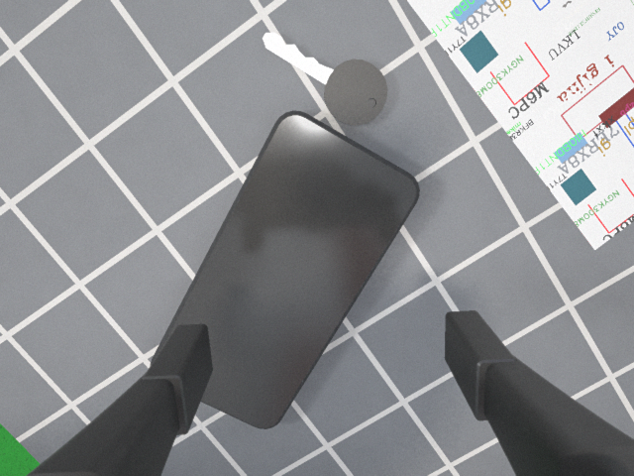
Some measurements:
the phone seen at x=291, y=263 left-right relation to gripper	left
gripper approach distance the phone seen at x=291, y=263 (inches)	2.7
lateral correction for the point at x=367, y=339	right
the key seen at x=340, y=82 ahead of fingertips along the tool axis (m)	0.074
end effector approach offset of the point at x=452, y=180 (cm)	7.7
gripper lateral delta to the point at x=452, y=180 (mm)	right: 59
